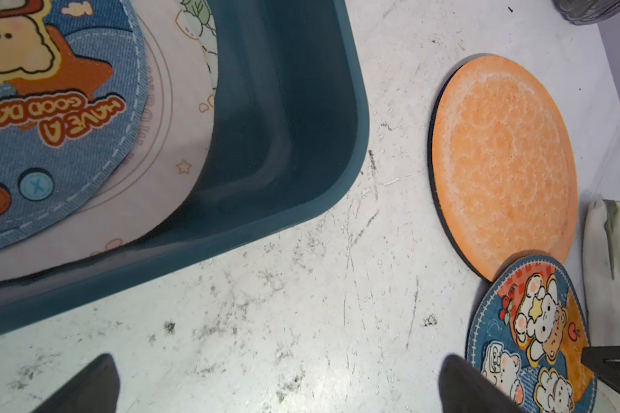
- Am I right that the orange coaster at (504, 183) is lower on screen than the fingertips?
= No.
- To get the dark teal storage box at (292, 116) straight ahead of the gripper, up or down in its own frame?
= up
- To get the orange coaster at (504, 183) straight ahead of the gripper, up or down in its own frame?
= down
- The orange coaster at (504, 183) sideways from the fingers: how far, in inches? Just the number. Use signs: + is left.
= -8.2
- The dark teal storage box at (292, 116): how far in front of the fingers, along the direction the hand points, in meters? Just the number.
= 0.149
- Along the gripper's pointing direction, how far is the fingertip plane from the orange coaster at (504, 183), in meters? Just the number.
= 0.213
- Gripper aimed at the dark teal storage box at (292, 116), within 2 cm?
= No.
